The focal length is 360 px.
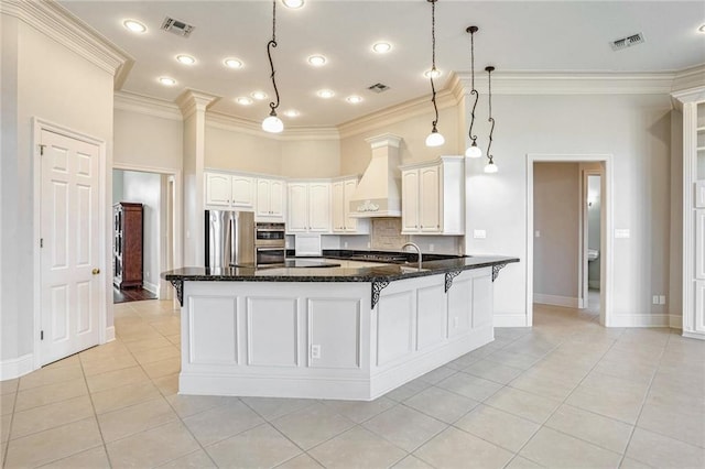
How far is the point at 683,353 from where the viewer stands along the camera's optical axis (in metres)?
3.79

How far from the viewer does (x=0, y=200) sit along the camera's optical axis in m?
3.18

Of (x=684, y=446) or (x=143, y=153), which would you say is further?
(x=143, y=153)

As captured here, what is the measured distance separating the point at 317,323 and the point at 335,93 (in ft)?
13.0

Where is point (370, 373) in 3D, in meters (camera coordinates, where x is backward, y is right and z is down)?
(-2.78, 0.14, 1.07)

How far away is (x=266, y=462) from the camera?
1.99m

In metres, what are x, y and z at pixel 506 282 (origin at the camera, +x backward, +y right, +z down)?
(-4.89, 2.07, 0.65)

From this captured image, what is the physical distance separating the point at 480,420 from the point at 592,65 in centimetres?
454

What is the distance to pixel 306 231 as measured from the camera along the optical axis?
694 centimetres

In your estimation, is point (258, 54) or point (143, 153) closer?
point (258, 54)

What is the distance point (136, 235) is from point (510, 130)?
8.16 m

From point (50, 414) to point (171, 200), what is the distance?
179 inches

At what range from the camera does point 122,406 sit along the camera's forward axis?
8.72ft

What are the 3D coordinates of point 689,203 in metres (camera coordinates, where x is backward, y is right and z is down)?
(-4.39, 4.08, -0.38)

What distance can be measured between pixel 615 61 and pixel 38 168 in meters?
6.45

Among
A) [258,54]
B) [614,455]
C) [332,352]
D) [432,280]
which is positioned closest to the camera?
[614,455]

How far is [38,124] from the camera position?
3396 mm

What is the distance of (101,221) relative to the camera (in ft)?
13.6

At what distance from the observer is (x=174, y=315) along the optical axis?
5.61 m

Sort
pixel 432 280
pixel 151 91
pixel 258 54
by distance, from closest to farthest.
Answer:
pixel 432 280
pixel 258 54
pixel 151 91

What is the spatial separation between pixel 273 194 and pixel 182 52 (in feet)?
9.24

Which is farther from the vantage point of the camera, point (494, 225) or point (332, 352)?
point (494, 225)

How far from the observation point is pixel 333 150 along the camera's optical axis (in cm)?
737
